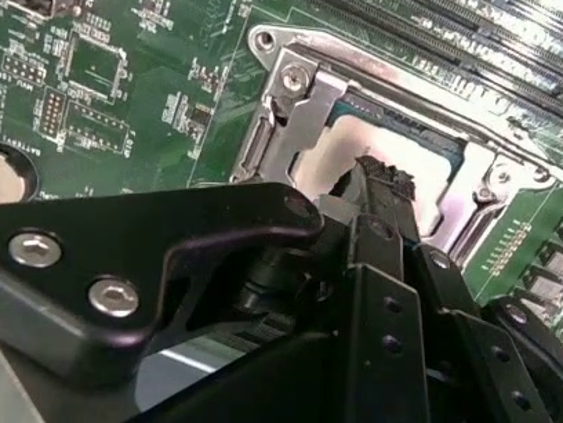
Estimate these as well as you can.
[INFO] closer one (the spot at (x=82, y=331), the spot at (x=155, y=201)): the spot at (x=82, y=331)
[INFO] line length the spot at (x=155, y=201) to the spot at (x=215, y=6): 8.8 cm
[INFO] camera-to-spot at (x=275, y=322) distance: 11.3 cm
